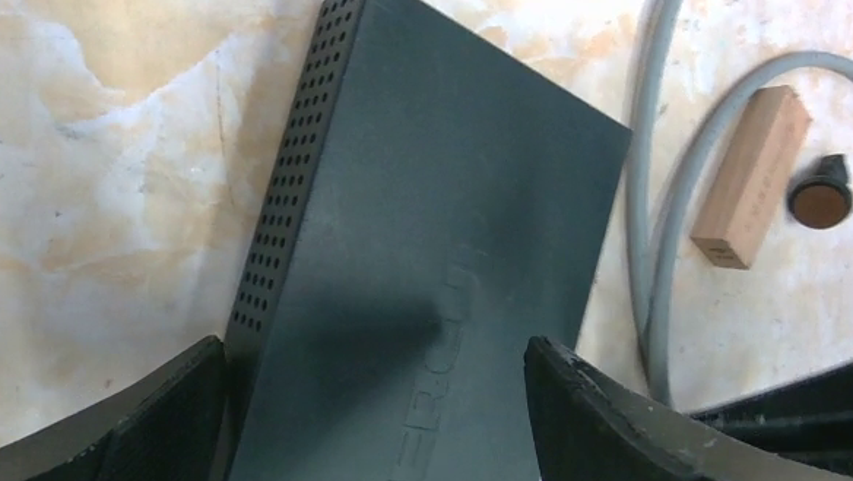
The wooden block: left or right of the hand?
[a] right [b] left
a
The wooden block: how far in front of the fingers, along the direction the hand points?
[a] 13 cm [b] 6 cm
a
